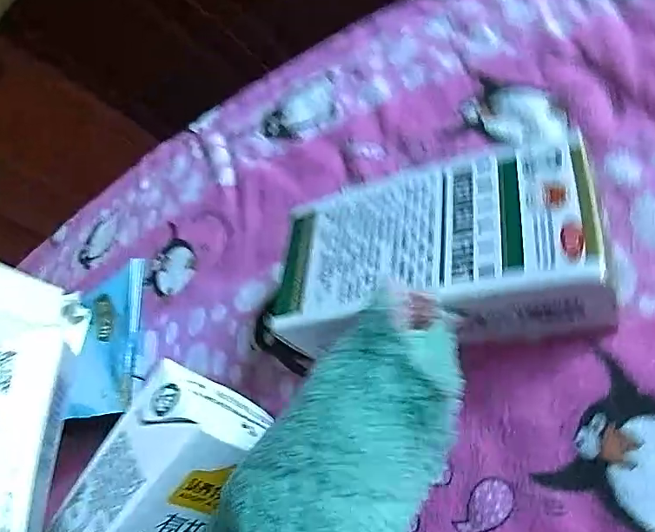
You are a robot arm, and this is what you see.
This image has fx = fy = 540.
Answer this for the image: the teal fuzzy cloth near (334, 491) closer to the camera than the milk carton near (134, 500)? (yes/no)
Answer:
Yes.
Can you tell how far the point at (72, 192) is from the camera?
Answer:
About 45.8 in.
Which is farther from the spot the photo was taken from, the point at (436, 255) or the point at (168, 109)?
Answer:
The point at (168, 109).
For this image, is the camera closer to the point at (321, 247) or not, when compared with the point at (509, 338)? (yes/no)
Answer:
No.
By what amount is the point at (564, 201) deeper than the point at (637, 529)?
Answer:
About 1.2 in.
